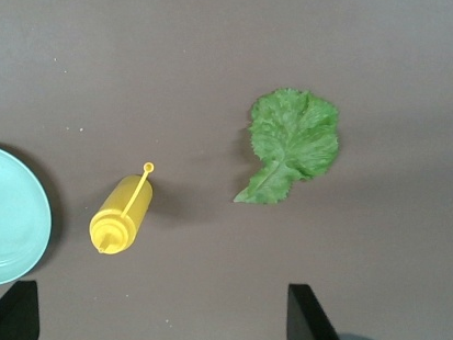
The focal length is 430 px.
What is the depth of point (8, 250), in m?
0.58
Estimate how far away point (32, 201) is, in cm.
56.8
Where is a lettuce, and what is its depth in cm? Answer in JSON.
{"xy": [293, 144], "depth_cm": 54.0}
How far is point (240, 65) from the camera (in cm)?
53.4
